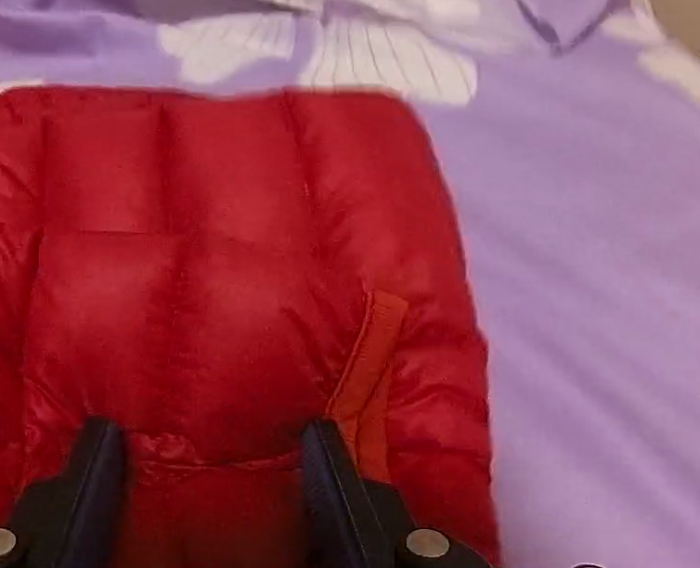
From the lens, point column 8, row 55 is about 27 centimetres away.
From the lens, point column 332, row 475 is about 9 centimetres away.
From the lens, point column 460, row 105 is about 25 centimetres away.
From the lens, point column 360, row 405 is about 12 centimetres away.
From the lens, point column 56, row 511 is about 7 centimetres away.
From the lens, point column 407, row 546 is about 8 centimetres away.
